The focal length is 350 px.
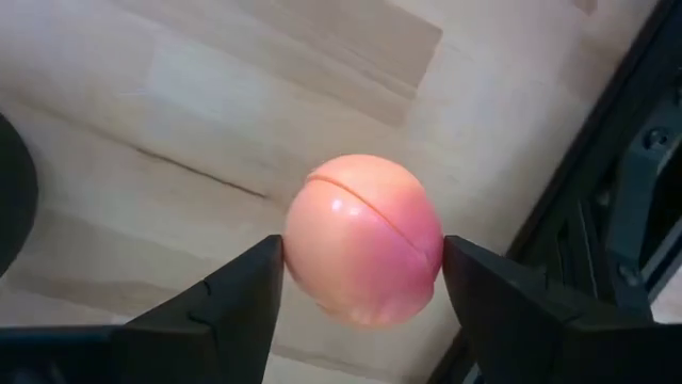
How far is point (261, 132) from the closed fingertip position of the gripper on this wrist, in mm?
104

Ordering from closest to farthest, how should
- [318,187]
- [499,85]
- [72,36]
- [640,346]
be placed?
1. [640,346]
2. [318,187]
3. [72,36]
4. [499,85]

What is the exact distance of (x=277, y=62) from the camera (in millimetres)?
174

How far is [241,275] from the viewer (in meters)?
0.076

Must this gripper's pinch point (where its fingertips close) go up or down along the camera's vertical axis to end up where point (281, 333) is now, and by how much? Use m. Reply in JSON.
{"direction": "down", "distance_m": 0.077}

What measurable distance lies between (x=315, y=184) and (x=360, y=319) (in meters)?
0.042

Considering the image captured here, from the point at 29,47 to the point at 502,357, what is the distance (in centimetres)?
22.0

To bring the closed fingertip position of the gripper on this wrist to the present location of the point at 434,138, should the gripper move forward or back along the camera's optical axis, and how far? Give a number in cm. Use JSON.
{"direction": "forward", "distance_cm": 8.9}

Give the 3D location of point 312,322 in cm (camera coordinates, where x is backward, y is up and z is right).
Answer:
(-23.4, -8.8, -1.8)

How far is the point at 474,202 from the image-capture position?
0.705 feet

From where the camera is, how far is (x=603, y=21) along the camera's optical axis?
189mm

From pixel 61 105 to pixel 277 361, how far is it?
7.84 inches

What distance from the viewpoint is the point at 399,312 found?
0.101 metres

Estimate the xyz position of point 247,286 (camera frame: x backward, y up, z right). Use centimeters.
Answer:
(-7.3, -2.0, -1.9)

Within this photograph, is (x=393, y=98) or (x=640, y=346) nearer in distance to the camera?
(x=640, y=346)

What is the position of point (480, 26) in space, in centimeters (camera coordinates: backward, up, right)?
(-18.1, 8.8, 7.4)

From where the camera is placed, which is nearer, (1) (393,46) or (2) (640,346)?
(2) (640,346)

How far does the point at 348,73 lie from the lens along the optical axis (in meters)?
0.180

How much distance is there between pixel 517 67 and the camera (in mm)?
191

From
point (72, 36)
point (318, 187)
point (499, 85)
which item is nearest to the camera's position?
point (318, 187)

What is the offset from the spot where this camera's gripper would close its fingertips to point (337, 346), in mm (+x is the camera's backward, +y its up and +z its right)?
(-134, -89, -12)

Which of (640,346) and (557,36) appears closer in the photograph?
(640,346)

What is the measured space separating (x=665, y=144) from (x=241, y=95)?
23.1 centimetres

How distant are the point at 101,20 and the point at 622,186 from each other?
0.938 feet

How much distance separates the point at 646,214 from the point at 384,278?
0.194m

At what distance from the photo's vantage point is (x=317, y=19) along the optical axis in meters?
0.170

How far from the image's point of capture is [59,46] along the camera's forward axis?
158 millimetres
